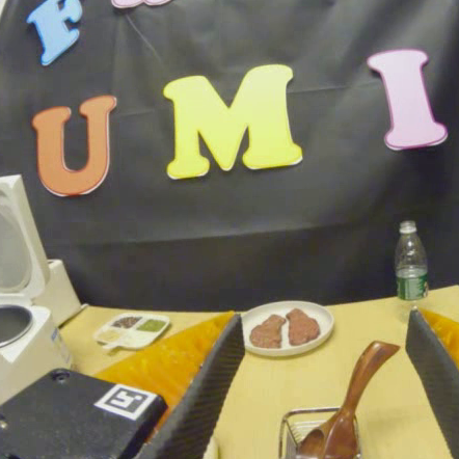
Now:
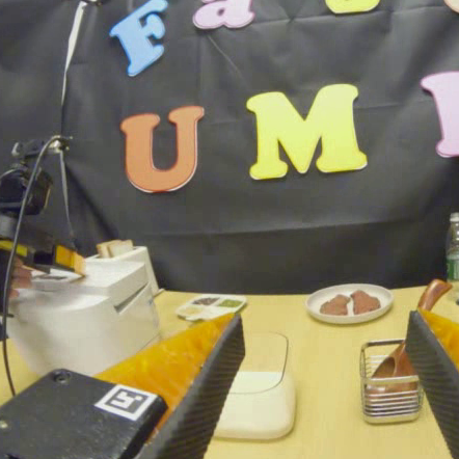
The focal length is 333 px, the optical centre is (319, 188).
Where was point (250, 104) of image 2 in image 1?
[168, 91]
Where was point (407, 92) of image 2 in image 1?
[351, 74]
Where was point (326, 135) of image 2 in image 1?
[254, 125]
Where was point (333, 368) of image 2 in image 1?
[264, 419]
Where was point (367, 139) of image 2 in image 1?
[302, 129]
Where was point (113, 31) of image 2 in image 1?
[31, 17]
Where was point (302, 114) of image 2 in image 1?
[227, 101]
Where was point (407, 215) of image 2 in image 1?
[349, 218]
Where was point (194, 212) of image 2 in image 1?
[109, 218]
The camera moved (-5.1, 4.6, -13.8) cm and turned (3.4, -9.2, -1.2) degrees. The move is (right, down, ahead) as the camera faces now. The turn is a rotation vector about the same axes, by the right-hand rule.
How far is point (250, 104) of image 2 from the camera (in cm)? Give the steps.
In image 1: (168, 91)
Lens distortion: too large to triangulate
Depth: about 97.9 cm
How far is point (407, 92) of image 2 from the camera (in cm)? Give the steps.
In image 1: (351, 74)
Lens distortion: too large to triangulate
Depth: about 94.7 cm
